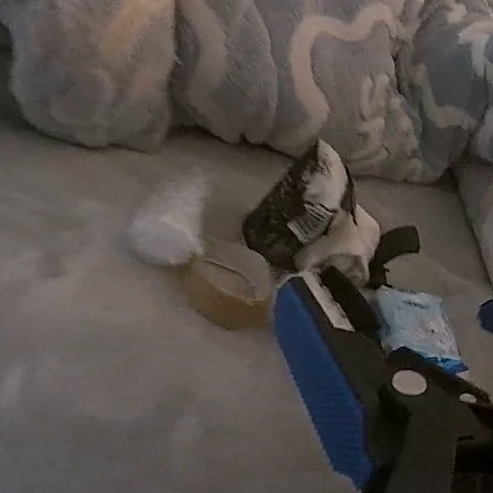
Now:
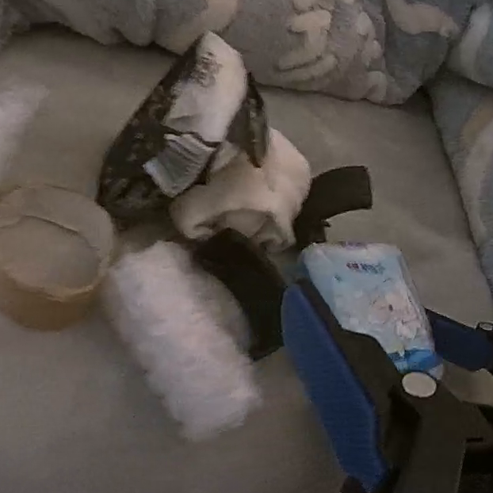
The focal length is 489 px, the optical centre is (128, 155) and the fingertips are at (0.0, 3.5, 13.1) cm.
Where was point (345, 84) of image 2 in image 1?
[392, 170]
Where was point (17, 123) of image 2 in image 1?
[207, 197]
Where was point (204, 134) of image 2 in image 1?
[327, 204]
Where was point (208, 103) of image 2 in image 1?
[329, 185]
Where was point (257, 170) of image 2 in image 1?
[355, 226]
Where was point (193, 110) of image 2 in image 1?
[320, 190]
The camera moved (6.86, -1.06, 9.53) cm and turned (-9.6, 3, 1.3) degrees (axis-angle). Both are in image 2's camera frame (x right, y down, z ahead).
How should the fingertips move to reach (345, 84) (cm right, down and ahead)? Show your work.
In image 1: (392, 170)
Lens distortion: too large to triangulate
Depth ~ 30.4 cm
Right of the camera ~ 14.6 cm
Down from the camera ~ -4.8 cm
Offset = (right, down, depth) - fingertips = (14.6, -4.8, 30.4) - (0.0, 3.5, 13.1) = (14.6, -8.3, 17.3) cm
Would closing now pinch that exact spot? no
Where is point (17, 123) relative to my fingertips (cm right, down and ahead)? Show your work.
In image 1: (207, 197)
Lens distortion: small
Corrected for the turn = (207, 197) rotated by (9.6, -3, -1.3) degrees = (181, 113)
Parallax in x = 181 - 17 = 164 px
Pixels from centre = 181 - 128 = 53 px
Depth = (focal length * move right - pixels from centre * move ahead) / parallax = (489 * 6.86 - 53 * 9.53) / 164 = (3354.54 - 505.09) / 164 = 2849.45 / 164 = 17.4 cm
Right of the camera = (x - centre x) * depth / focal length = (17 - 128) * 17.4 / 489 = -3.9 cm
Down from the camera = (y - centre y) * depth / focal length = (123 - 155) * 17.4 / 489 = -1.1 cm
Offset = (right, down, depth) - fingertips = (-3.9, -1.1, 17.4) - (0.0, 3.5, 13.1) = (-3.9, -4.6, 4.3) cm
Would closing now pinch that exact spot? no
